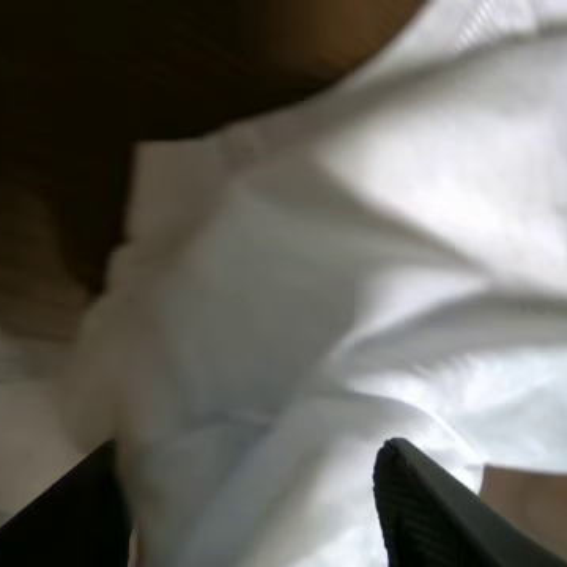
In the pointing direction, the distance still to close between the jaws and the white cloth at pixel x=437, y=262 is 0.101 metres.
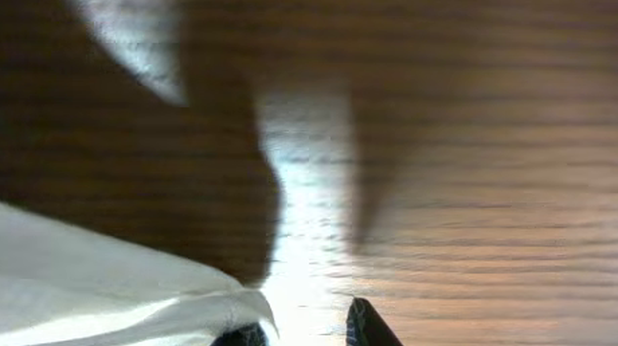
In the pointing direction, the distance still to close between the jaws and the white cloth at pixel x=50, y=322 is 0.006 metres.
